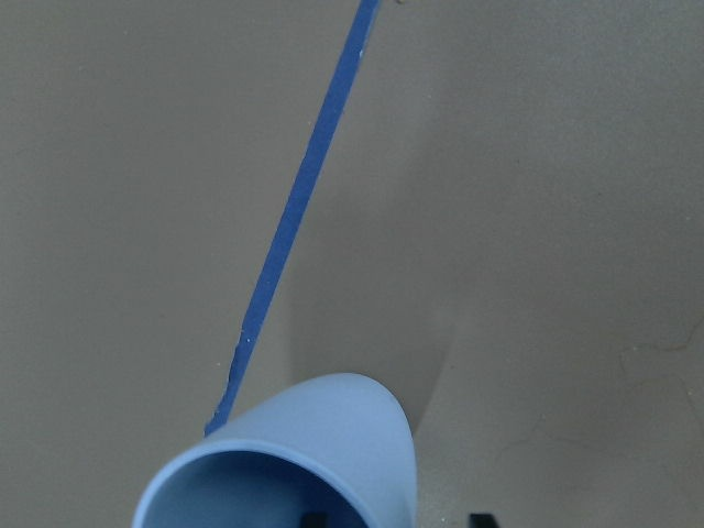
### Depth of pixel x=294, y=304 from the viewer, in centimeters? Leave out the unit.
24.4

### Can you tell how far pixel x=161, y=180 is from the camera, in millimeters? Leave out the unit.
254

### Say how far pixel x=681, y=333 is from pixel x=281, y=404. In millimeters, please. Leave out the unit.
163

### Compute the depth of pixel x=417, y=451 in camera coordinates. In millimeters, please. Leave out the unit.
236

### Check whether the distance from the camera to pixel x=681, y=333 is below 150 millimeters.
nope

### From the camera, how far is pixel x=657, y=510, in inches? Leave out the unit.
8.4

